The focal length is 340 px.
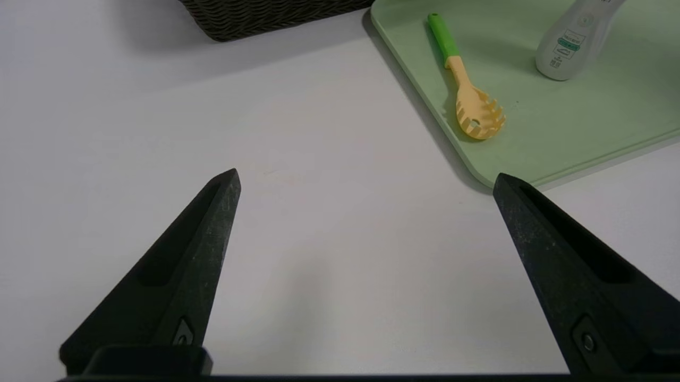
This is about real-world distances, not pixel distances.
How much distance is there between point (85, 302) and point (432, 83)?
13.17 inches

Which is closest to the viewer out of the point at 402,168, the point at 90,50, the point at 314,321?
the point at 314,321

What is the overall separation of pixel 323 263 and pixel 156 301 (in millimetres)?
183

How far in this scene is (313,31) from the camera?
372mm

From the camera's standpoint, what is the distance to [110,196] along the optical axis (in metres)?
0.274

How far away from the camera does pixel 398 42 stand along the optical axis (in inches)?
14.08

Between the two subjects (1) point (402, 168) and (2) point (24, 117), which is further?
(2) point (24, 117)

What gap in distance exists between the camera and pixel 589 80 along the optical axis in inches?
13.20

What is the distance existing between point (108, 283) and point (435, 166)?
0.263 meters

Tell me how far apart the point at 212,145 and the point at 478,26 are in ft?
1.010

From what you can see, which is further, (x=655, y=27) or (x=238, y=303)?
(x=655, y=27)

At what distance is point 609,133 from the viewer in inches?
11.93

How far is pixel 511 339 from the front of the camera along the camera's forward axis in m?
0.223

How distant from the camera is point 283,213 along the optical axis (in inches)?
10.51

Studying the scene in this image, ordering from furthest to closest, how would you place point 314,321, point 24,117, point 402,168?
1. point 24,117
2. point 402,168
3. point 314,321

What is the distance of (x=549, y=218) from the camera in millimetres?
97

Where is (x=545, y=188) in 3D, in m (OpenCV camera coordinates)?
(0.170, -0.004, 0.279)

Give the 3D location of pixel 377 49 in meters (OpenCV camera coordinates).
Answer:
(0.041, -0.151, 0.358)

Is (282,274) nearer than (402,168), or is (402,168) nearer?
(282,274)

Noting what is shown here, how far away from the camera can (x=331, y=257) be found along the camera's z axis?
0.820 feet

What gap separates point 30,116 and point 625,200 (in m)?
0.525

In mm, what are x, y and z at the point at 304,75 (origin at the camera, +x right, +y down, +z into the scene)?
(-34, -116, 339)

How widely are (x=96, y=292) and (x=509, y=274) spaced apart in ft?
0.957
